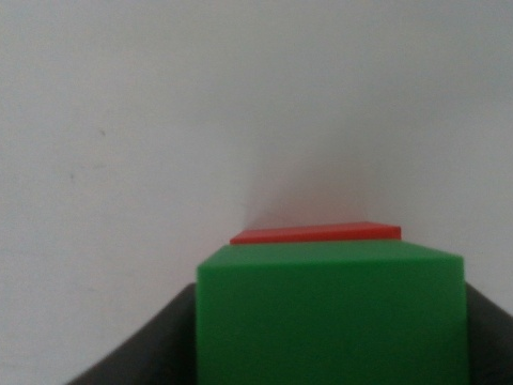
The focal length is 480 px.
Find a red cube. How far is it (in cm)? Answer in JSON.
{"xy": [317, 232], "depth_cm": 17.8}
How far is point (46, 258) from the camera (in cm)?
18.2
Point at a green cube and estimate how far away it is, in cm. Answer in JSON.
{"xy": [331, 320], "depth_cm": 9.4}
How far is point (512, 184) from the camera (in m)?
0.196
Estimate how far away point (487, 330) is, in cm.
8.7
